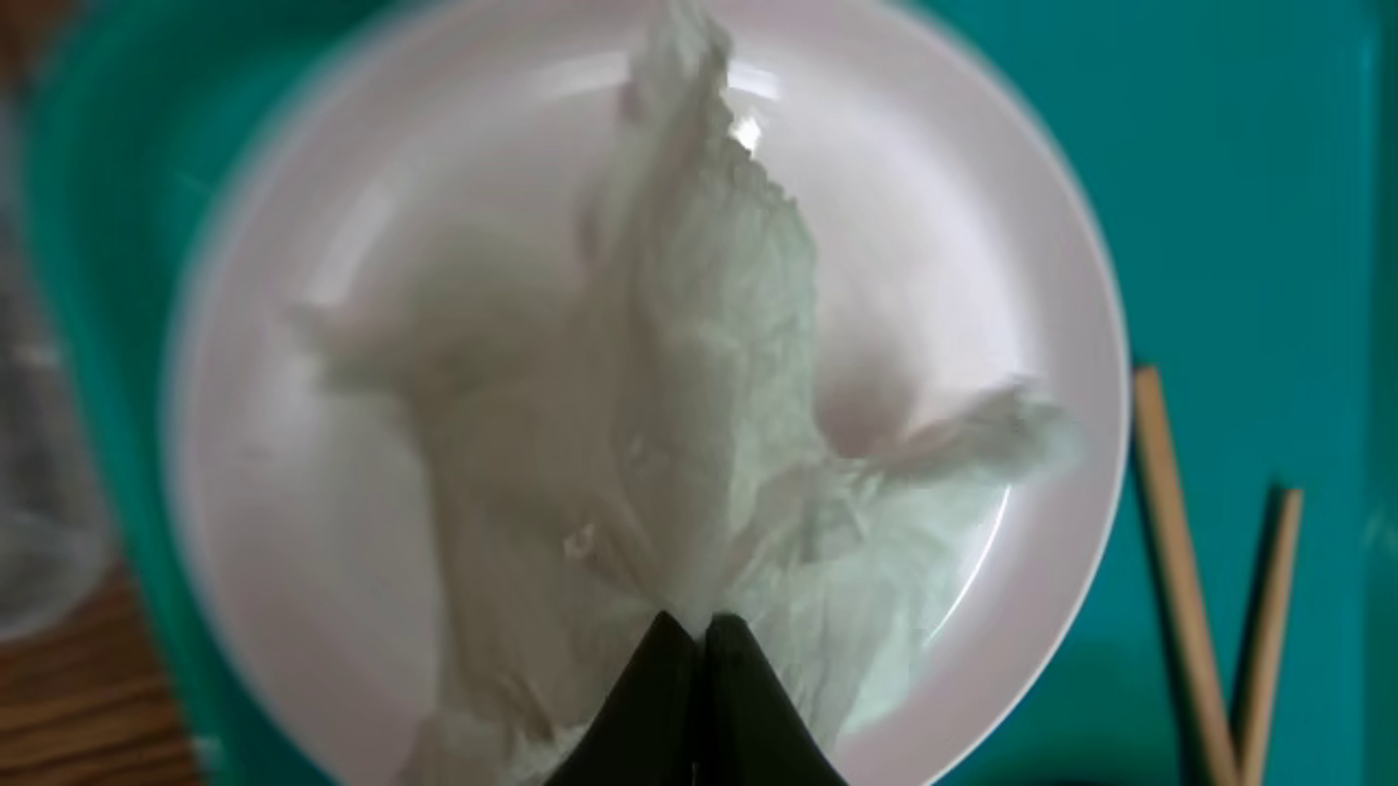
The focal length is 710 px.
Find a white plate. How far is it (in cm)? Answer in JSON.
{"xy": [448, 138], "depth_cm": 14.3}
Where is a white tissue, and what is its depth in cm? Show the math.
Location: (643, 483)
Edge pixels: (457, 267), (841, 728)
Size in the image = √((841 − 457)² + (728 − 267)²) = 600 px
Physical size ≈ 13.5 cm
Depth = focal length × physical size / size in the image = 710 × 13.5 / 600 = 16.0 cm
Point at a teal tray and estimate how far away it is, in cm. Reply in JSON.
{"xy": [1215, 105], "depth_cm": 17.4}
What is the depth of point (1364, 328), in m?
0.188
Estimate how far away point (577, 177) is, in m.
0.149
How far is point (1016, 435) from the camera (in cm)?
16.4
